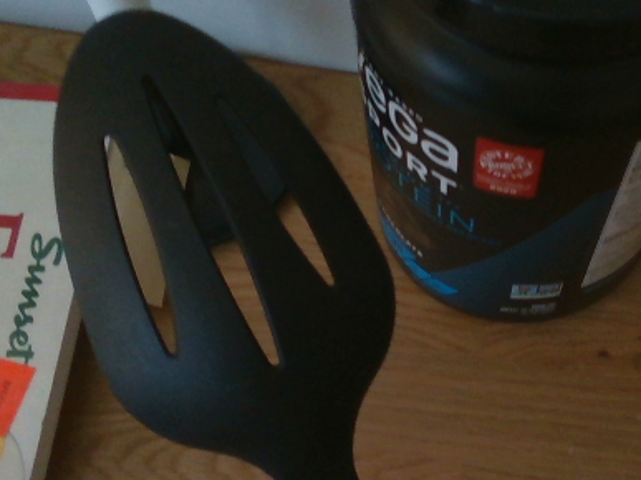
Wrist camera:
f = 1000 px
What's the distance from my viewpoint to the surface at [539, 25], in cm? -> 24.9 cm
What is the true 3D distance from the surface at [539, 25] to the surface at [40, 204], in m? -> 0.284 m
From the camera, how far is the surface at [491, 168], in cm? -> 30.8 cm
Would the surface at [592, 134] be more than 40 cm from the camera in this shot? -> No
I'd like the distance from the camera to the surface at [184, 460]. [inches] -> 17.5 in
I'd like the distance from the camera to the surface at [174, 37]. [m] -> 0.233 m
